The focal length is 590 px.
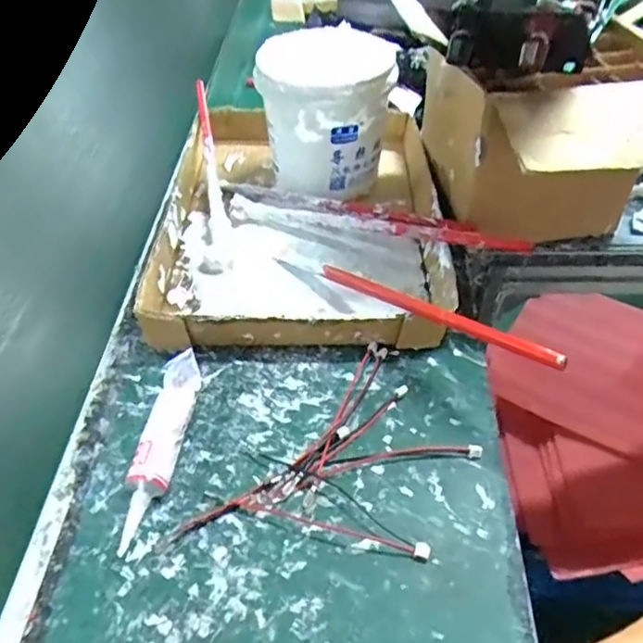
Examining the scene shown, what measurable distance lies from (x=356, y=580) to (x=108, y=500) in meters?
0.160

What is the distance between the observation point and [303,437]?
39.2 centimetres

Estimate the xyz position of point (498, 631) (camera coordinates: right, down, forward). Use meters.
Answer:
(0.093, 0.163, 0.310)

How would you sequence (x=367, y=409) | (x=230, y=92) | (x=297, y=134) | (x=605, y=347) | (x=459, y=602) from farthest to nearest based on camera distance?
(x=605, y=347)
(x=230, y=92)
(x=297, y=134)
(x=367, y=409)
(x=459, y=602)

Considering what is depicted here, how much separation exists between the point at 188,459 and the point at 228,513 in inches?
1.94

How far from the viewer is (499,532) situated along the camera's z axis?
345 mm

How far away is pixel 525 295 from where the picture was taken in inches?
22.43

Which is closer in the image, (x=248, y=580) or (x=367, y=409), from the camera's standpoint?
(x=248, y=580)

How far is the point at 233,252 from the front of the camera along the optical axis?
1.698ft

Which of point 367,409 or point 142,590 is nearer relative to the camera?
point 142,590

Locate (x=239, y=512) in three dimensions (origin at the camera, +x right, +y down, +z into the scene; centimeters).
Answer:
(-5.0, 11.6, 35.7)

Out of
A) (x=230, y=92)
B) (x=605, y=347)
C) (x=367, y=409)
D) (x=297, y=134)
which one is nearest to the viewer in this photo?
(x=367, y=409)

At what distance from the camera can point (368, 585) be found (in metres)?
0.326

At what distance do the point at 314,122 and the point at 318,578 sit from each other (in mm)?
365

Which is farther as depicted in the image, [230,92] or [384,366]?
[230,92]

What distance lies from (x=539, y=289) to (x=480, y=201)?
0.113 m

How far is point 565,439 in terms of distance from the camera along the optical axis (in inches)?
35.52

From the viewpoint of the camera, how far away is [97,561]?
340 millimetres

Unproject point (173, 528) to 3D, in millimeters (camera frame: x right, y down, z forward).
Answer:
(-88, 124, 352)

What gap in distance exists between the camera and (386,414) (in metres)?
0.404

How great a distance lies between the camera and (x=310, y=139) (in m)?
0.528

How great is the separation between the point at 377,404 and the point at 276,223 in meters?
0.218

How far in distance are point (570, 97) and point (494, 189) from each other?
0.086 meters
